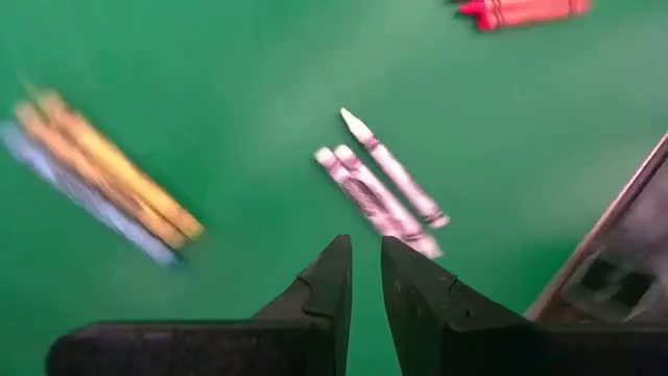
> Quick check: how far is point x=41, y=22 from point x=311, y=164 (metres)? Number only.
0.131
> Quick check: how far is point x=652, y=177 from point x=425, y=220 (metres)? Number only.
0.212
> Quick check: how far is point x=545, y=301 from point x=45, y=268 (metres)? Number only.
0.311
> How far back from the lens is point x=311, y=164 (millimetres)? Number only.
185
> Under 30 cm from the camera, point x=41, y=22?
yes
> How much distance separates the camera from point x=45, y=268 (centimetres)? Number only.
15.2
